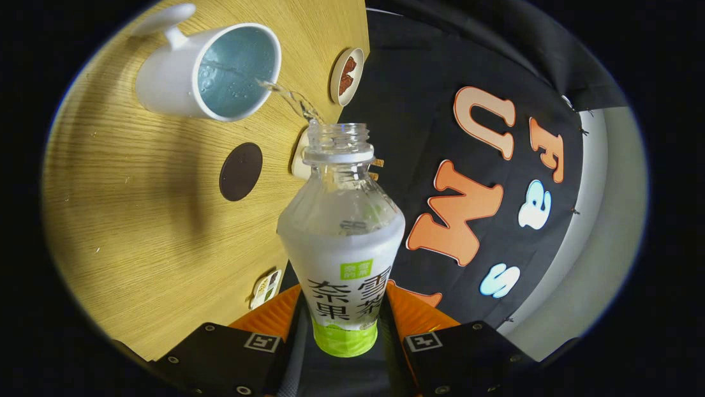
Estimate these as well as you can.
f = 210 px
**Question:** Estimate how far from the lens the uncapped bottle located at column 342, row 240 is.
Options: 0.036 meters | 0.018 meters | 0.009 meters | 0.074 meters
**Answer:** 0.074 meters

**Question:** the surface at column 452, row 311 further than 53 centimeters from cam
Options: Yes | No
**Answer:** Yes

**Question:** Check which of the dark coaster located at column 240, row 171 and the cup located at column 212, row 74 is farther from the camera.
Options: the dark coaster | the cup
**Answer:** the dark coaster

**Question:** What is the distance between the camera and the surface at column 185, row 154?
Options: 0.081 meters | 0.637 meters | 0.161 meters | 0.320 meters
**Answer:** 0.161 meters

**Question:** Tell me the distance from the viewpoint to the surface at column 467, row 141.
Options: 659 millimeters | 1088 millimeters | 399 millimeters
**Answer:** 659 millimeters

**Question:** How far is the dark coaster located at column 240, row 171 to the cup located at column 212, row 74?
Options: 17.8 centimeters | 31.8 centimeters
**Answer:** 17.8 centimeters

